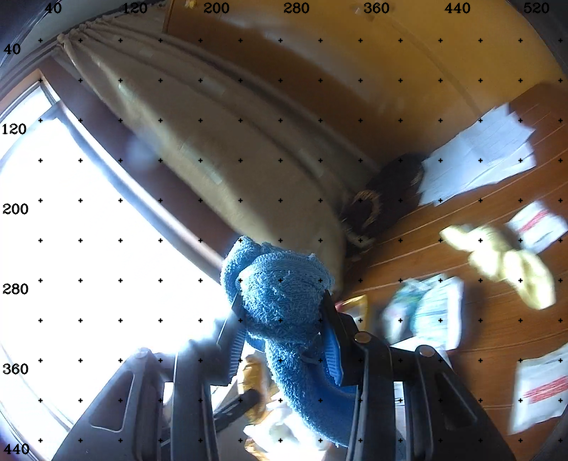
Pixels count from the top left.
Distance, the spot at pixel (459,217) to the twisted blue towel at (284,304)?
approx. 14.4 in
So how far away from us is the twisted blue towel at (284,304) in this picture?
approx. 4.0 in
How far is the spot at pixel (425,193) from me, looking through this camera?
approx. 16.9 in
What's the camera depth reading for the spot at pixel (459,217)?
approx. 11.4 in
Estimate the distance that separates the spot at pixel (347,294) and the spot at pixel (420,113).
approx. 20.4 in
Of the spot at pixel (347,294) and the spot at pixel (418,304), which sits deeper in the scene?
the spot at pixel (347,294)
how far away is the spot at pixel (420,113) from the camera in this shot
approx. 17.1 in
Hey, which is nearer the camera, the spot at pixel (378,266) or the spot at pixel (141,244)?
the spot at pixel (378,266)
